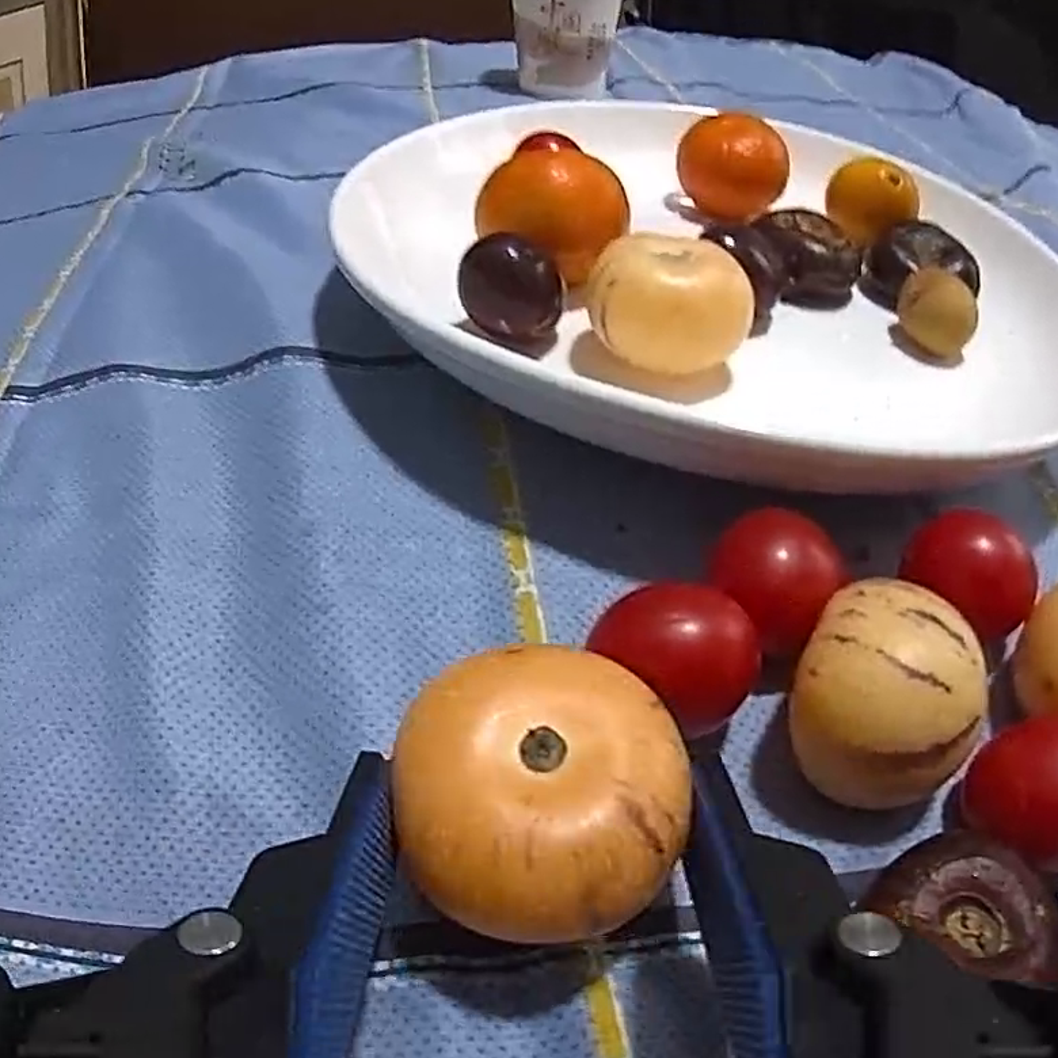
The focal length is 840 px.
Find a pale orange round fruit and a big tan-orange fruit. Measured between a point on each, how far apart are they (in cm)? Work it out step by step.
Pale orange round fruit: pixel (733, 158), depth ≈ 28.2 cm
Big tan-orange fruit: pixel (536, 764), depth ≈ 10.6 cm
Difference across the image ≈ 19.6 cm
Depth difference = 28.2 − 10.6 = 17.6 cm
Distance = √(difference across the image² + depth difference²) = √(19.6² + 17.6²) = 26.3 cm
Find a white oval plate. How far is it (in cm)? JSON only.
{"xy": [822, 402], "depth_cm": 21.8}
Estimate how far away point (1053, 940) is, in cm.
10.7
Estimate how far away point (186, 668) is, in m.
0.159
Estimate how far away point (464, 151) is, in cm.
28.9
